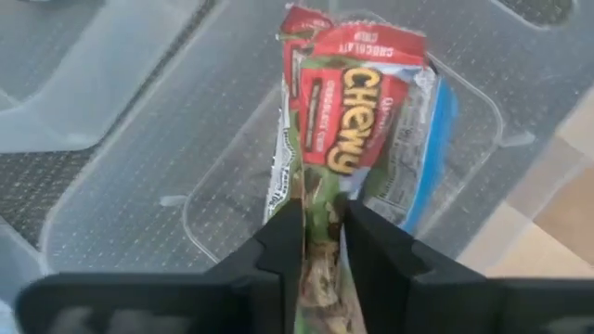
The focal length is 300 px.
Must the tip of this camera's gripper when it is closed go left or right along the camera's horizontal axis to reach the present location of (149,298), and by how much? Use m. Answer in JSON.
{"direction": "left", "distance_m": 0.028}

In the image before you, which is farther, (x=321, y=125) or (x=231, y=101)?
(x=231, y=101)

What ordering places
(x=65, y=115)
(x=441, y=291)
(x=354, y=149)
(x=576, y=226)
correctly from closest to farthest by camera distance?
1. (x=441, y=291)
2. (x=354, y=149)
3. (x=576, y=226)
4. (x=65, y=115)

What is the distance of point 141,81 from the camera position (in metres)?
0.190

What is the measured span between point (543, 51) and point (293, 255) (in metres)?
0.195

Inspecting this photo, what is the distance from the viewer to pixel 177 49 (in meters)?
0.190

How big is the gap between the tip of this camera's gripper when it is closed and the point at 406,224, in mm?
52

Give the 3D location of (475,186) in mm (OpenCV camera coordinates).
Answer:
(102, 11, 171)

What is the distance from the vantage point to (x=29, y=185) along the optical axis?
0.196 m

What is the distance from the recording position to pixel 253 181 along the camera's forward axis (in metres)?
0.182

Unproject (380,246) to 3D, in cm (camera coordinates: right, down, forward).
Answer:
(2.0, 1.9, 7.3)

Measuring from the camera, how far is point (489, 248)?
16.9cm

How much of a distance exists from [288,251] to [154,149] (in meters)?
0.151

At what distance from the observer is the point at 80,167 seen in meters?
0.193

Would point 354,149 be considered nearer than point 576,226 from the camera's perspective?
Yes

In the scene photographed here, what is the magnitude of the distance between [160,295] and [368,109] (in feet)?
0.255

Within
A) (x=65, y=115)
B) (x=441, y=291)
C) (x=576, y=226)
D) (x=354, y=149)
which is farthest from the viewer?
(x=65, y=115)

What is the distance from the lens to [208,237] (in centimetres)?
18.3

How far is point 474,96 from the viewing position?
173mm

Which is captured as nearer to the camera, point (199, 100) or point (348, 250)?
point (348, 250)

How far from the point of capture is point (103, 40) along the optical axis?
0.638 feet

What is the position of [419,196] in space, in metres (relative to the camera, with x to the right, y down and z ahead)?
(0.058, 0.014, 0.140)

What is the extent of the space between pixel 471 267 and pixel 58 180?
0.259m

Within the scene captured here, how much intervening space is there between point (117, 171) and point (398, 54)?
178 millimetres

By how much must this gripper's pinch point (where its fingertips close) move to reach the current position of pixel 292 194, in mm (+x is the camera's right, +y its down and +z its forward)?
(-12, -8, 5)

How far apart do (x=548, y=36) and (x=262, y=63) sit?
0.167 metres

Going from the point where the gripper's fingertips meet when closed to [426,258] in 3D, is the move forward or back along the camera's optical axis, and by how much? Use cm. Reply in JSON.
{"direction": "back", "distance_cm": 4.3}
